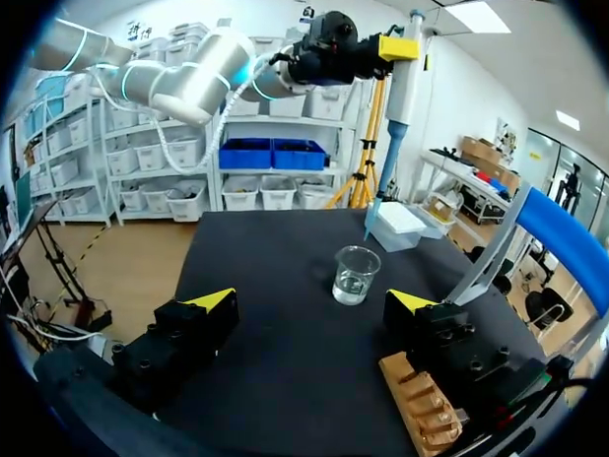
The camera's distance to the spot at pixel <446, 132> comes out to 2.25 m.
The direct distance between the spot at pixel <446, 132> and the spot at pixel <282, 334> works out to 3.26 m.
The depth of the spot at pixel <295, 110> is 1.35 m.
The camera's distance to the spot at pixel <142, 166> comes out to 1.37 m.
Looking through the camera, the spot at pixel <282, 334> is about 0.27 m away.
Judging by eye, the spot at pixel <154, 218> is 1.61 m from the camera.
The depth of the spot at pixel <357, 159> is 1.69 m.
